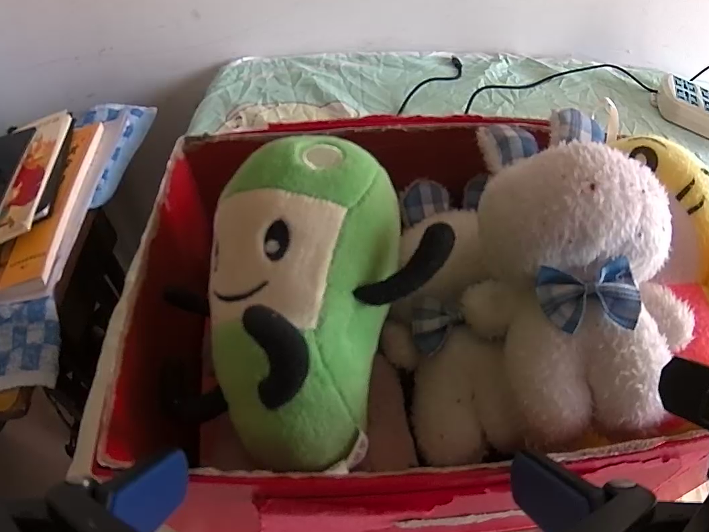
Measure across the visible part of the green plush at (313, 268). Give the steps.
Real size ≈ 11.4 cm
Edges: (236, 428), (369, 153)
Size in the image = sqrt((369 - 236)^2 + (428 - 153)^2) = 305 px
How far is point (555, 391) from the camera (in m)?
0.169
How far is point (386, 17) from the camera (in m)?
0.545
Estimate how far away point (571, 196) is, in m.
0.158
